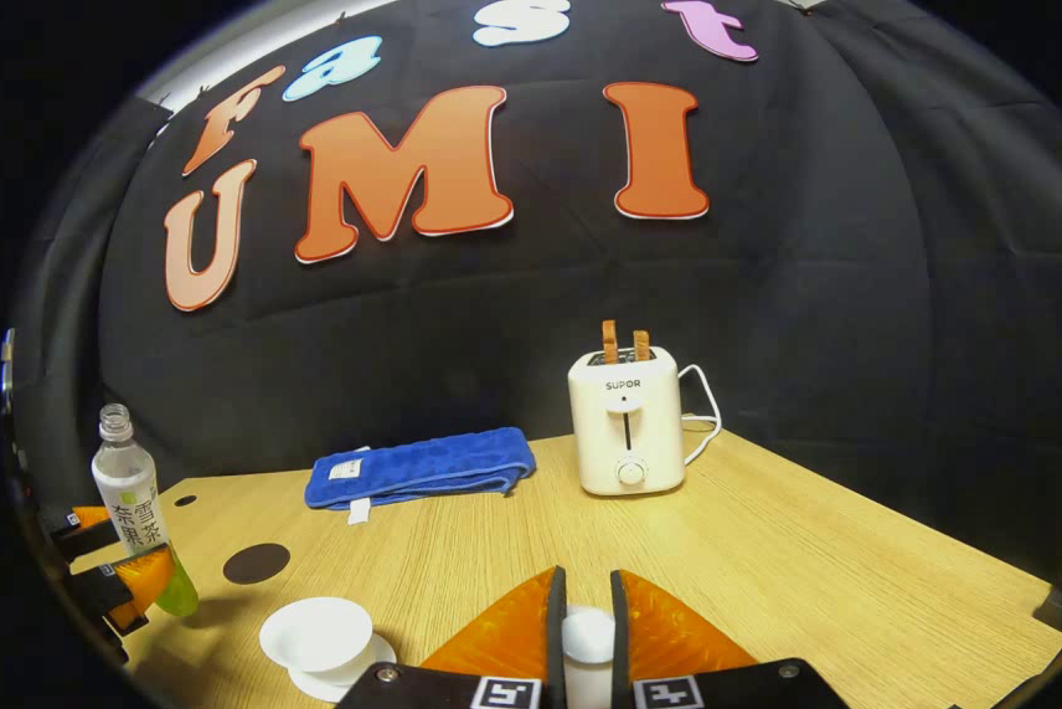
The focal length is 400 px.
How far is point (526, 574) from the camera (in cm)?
31.9
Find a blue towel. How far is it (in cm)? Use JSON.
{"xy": [472, 463], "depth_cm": 56.1}
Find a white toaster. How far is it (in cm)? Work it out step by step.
Position in the image: (625, 391)
Edges: (573, 426), (679, 416)
Size in pixels = sqrt((679 - 573)**2 + (426 - 416)**2) = 106 px
Physical size ~ 12.2 cm
Depth = focal length * physical size / size in pixels = 400 * 12.2 / 106 = 46.0 cm
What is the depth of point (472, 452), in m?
0.613
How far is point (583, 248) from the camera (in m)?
0.610
